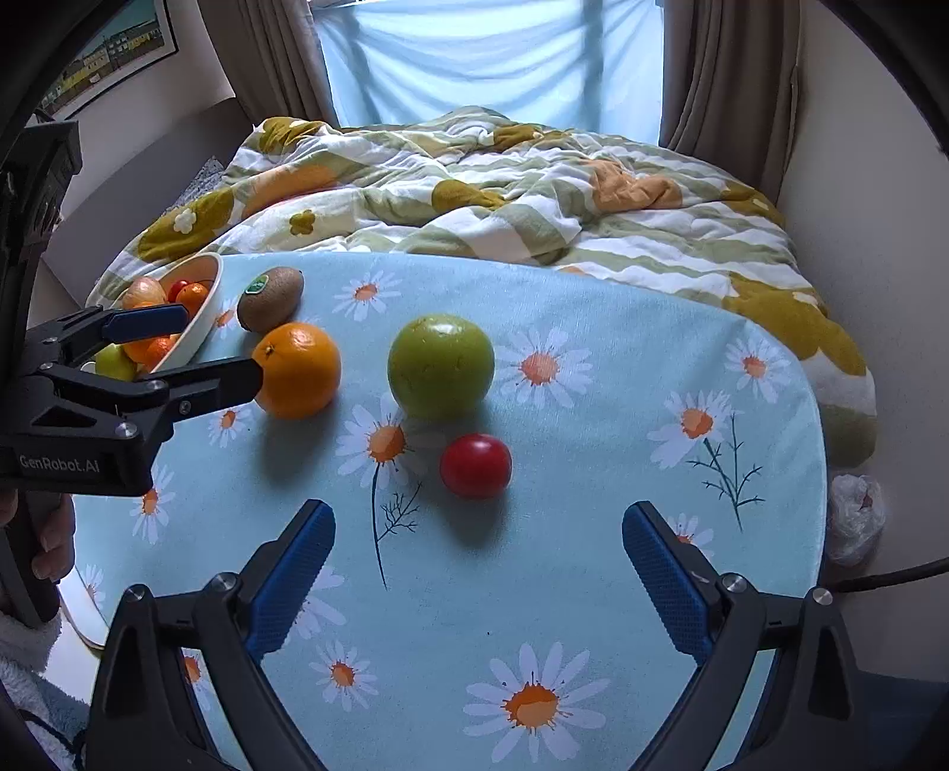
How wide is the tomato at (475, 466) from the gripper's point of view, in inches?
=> 1.3
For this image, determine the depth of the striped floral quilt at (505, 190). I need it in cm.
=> 68.8
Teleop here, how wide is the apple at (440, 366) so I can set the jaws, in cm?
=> 5.2
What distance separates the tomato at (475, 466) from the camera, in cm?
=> 16.0
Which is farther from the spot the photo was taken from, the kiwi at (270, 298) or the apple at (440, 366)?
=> kiwi
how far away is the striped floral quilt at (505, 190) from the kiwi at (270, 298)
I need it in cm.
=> 63.1
